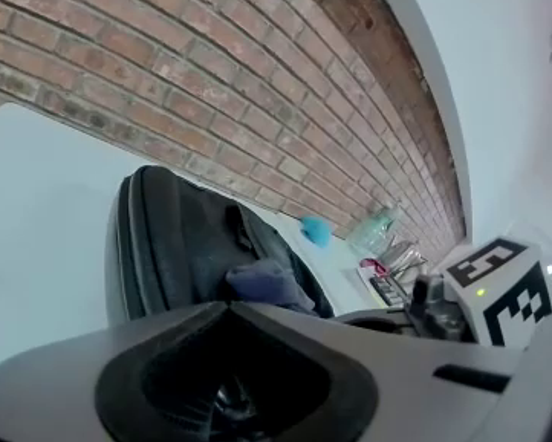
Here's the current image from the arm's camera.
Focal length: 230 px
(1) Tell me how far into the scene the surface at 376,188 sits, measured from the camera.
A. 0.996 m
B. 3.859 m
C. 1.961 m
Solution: A
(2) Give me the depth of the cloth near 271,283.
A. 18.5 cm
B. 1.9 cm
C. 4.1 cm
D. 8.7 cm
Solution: A
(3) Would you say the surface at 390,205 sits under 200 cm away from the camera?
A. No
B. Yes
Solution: B
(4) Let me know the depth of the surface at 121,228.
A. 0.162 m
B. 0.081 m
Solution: A
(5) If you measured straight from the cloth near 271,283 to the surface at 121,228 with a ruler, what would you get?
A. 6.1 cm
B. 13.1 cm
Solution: B
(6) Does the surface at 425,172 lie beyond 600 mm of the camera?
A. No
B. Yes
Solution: B
